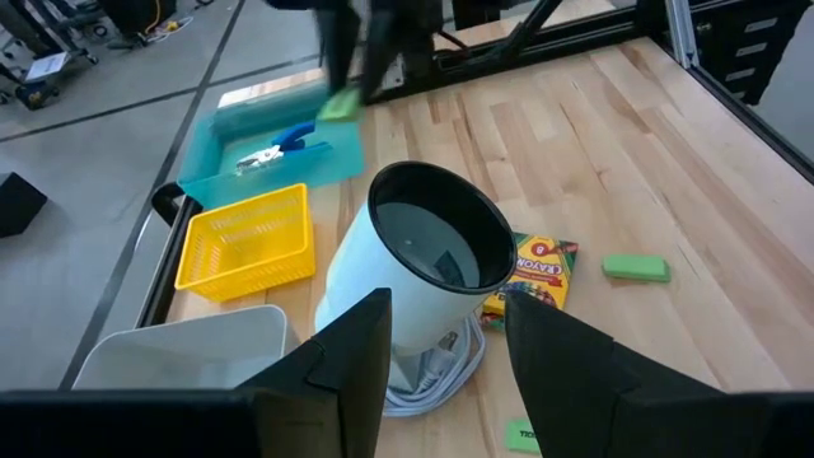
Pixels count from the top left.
Can you confirm whether the yellow basket at pixel 238,235 is wider than 40 cm? (Y/N)
Answer:
N
Relative to the blue-handled scissors at pixel 275,152, where is the teal tray at pixel 238,131 along the camera's left/right, up/down and forward/back axes? Give it in centimeters.
Answer:
left by 10.3, up by 5.9 and forward by 10.2
Which side of the image should the yellow basket at pixel 238,235 move toward to become horizontally centred?
Answer:
right
with the yellow basket at pixel 238,235 as reference, is the teal tray at pixel 238,131 up or down in the image
Answer:
up
